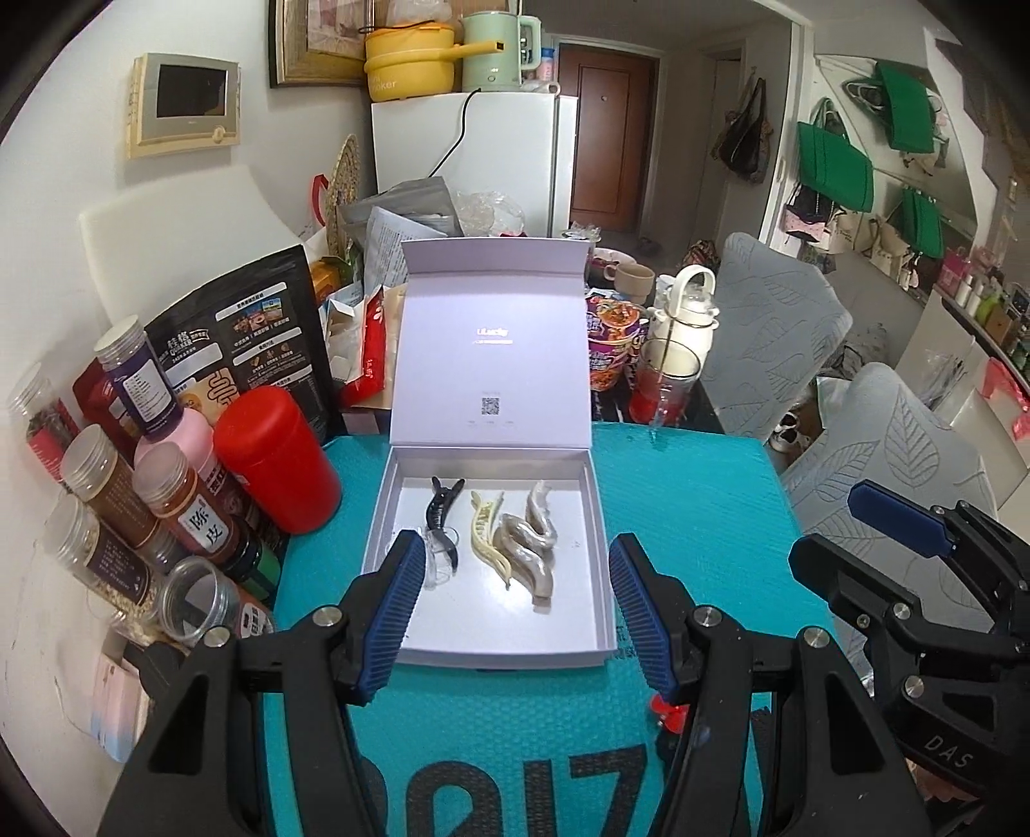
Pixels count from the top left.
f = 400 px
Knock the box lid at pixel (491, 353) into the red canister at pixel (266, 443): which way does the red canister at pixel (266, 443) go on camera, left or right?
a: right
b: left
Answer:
b
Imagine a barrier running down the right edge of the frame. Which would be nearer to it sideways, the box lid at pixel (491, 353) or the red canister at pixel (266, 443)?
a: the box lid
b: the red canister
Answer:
a
